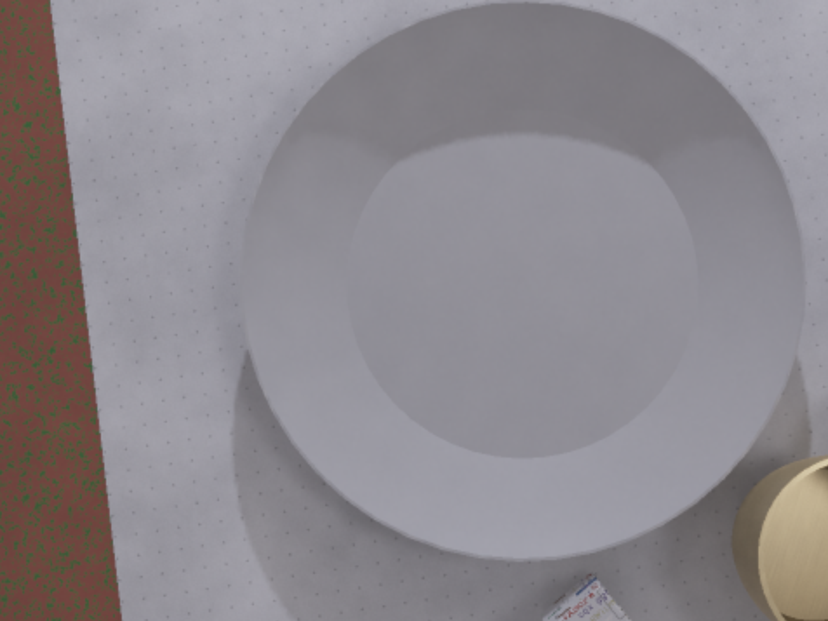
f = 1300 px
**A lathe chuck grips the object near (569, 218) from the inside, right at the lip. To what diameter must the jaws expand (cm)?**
25.4

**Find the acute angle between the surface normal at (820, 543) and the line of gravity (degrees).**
0

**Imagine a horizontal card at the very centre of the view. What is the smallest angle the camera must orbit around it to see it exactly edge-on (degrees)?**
82

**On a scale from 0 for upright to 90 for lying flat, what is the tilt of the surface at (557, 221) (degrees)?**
90

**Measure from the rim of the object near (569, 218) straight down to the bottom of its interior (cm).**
2.7

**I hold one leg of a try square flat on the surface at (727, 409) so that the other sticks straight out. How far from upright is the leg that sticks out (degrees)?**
31

